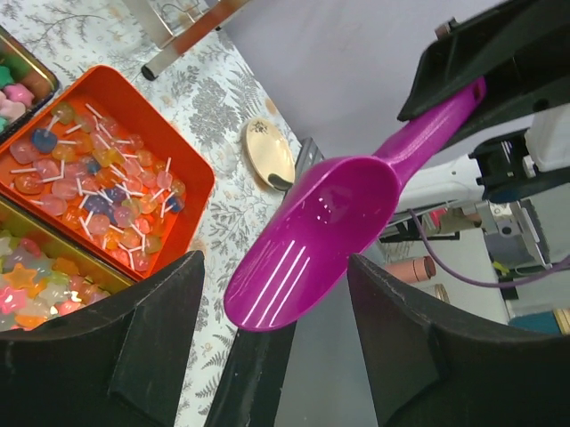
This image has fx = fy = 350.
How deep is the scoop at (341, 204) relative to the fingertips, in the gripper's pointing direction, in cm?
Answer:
5.9
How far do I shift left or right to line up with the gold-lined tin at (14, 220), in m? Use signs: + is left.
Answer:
+0.209
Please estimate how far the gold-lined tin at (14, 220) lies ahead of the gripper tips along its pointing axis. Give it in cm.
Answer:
9.1
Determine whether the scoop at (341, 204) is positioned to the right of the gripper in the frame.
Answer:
Yep.
